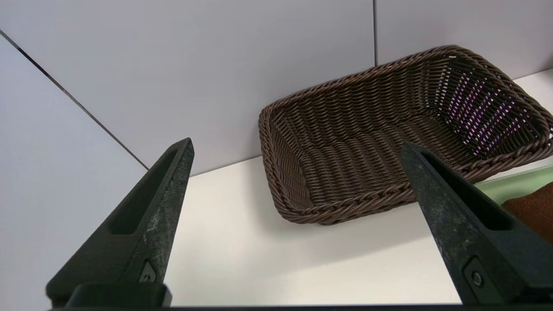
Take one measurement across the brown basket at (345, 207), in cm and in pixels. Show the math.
Actual size ≈ 30.2 cm
Edge pixels: (266, 174), (526, 93)
Size in pixels = √((526 − 266)² + (174 − 93)²) = 272 px
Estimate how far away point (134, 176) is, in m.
0.45
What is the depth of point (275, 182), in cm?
32.4
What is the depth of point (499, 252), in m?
0.07
